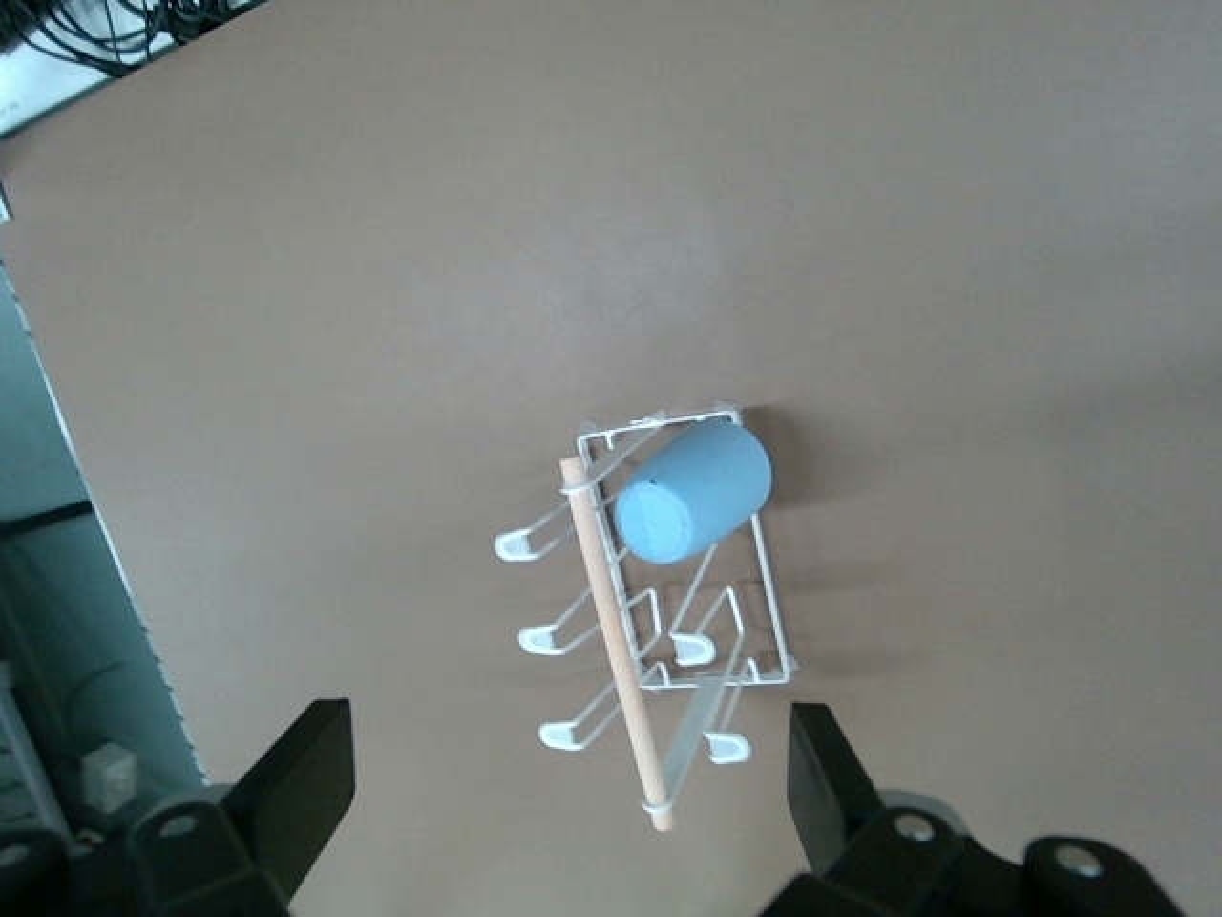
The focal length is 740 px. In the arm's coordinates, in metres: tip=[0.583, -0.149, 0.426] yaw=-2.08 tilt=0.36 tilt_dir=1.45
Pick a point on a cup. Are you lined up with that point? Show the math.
Cup: at (690, 490)
Where the gripper would land: (791, 426)
Gap right in the picture ~ -0.041 m
Gap up in the picture ~ -0.013 m
Picture right, in the arm's axes = (cos(yaw), sin(yaw)) = (cos(-2.08), sin(-2.08)) = (-0.487, -0.873)
Picture up, in the arm's axes = (-sin(yaw), cos(yaw)) = (0.873, -0.487)
Move = gap right * picture right + gap up * picture up = -0.041 * (-0.487, -0.873) + (-0.013) * (0.873, -0.487) = (0.009, 0.042) m
New position = tip + move = (0.583, -0.149) + (0.009, 0.042) = (0.592, -0.107) m
Distance to move = sqrt(0.009**2 + 0.042**2) = 0.043 m
Lined up (within 0.02 m)? 0.043 >= 0.02, so no
